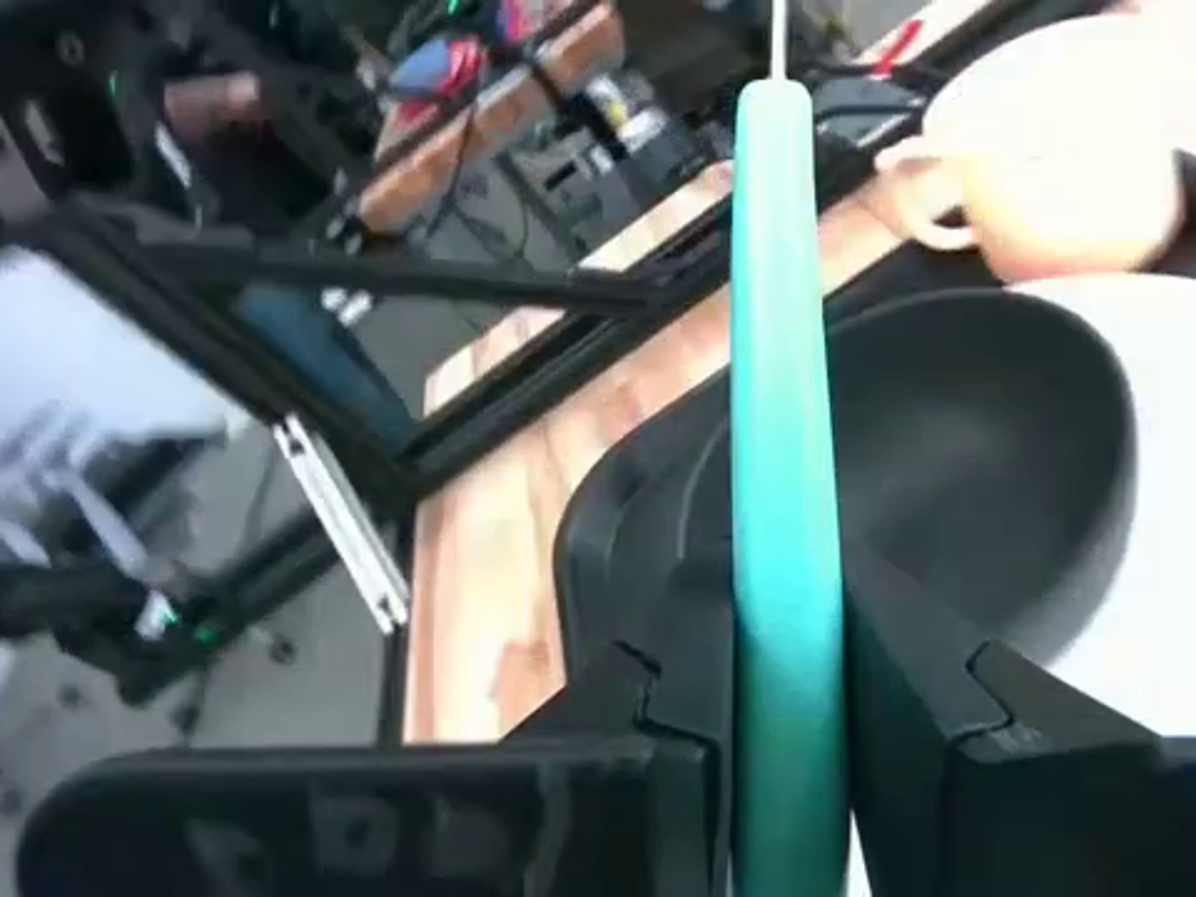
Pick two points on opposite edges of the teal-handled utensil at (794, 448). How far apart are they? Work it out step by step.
True size: about 1.2 cm
Endpoints: (730, 449), (832, 448)
Apparent size = sqrt((832 - 730)^2 + (449 - 448)^2) = 102 px
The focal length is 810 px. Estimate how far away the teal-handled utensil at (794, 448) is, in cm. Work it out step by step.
Depth = focal length * true size / apparent size = 810 * 1.2 / 102 = 9.5 cm
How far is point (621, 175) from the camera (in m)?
2.729
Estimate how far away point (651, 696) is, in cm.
6.5
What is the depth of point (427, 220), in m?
1.490
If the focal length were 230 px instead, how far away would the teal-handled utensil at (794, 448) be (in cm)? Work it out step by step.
Depth = focal length * true size / apparent size = 230 * 1.2 / 102 = 2.7 cm
